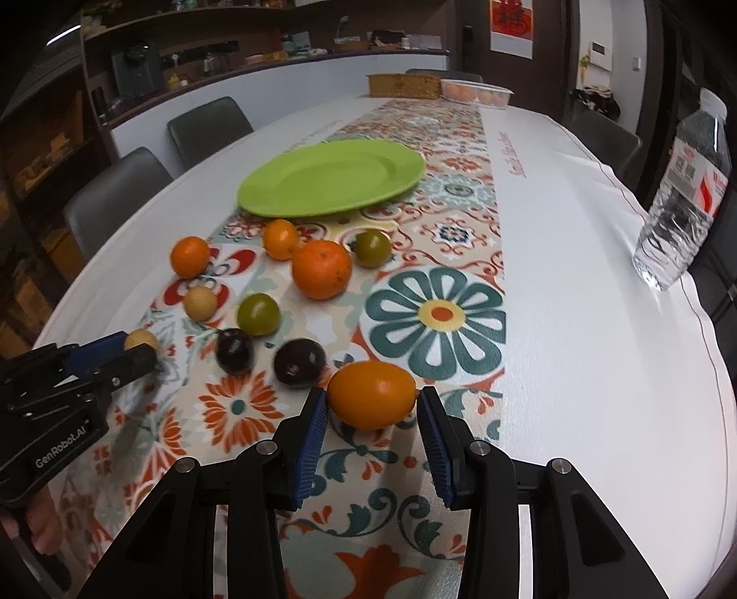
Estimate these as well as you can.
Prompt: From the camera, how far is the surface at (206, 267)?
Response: approx. 0.225 meters

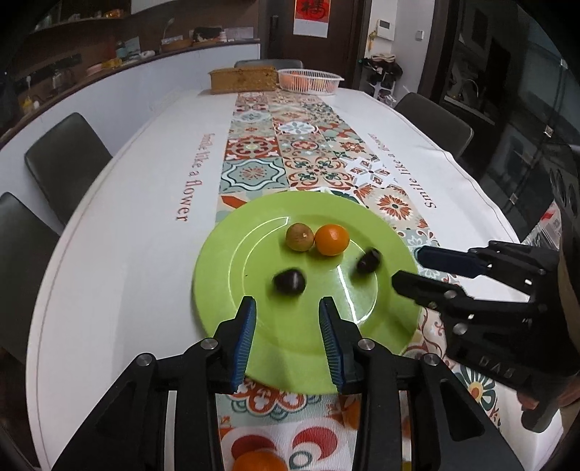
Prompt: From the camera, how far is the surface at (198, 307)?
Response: approx. 0.167 meters

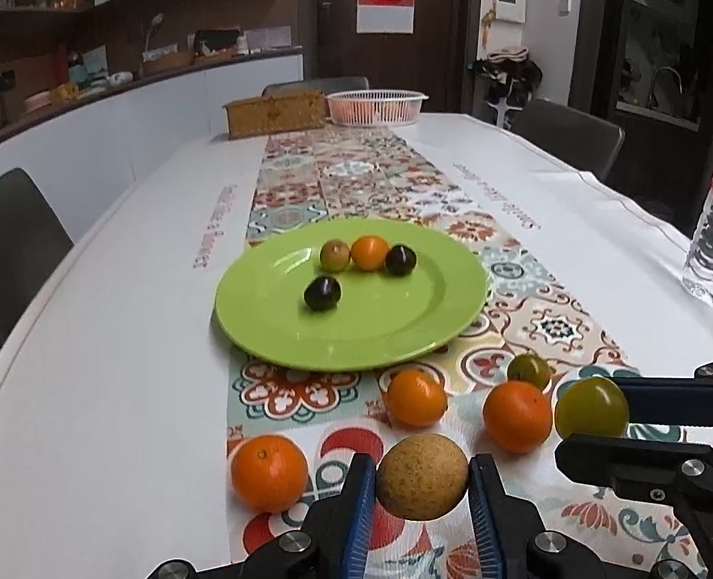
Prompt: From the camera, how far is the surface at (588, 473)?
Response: approx. 0.104 meters

